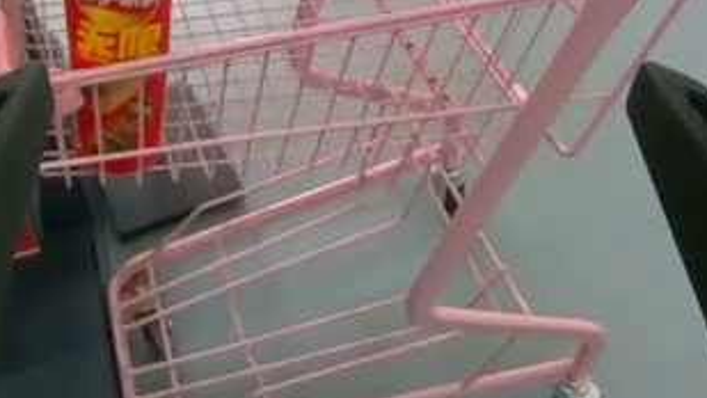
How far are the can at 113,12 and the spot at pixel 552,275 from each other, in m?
Approximately 1.000 m.
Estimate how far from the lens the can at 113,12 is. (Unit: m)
Approximately 0.416 m.
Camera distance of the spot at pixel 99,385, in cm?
Approximately 93.6 cm.
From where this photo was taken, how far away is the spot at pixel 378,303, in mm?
Approximately 1201 mm.
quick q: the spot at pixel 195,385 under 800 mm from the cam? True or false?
False.
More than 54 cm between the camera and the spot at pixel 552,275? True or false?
True.
